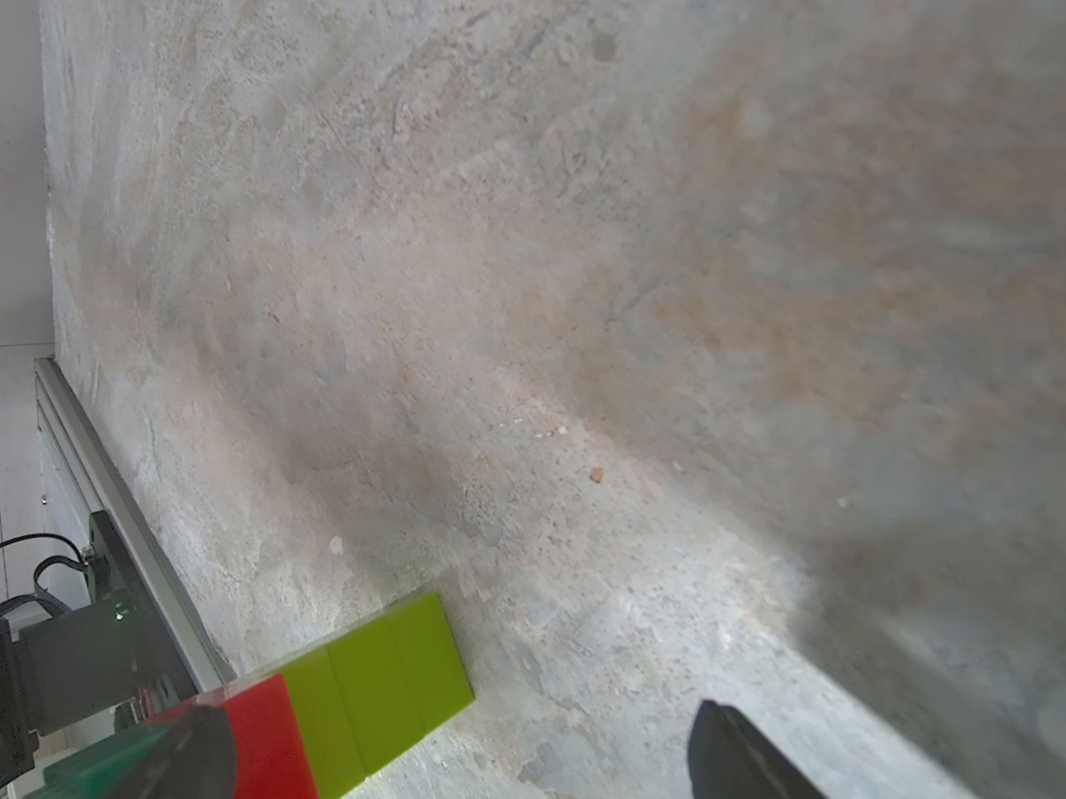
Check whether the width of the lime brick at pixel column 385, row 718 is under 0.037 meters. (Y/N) Y
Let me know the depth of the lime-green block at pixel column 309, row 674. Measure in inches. Around 5.8 inches
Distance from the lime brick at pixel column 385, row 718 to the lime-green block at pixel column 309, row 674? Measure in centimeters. Around 2.5 centimeters
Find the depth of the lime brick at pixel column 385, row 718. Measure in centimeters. Around 15.6 centimeters
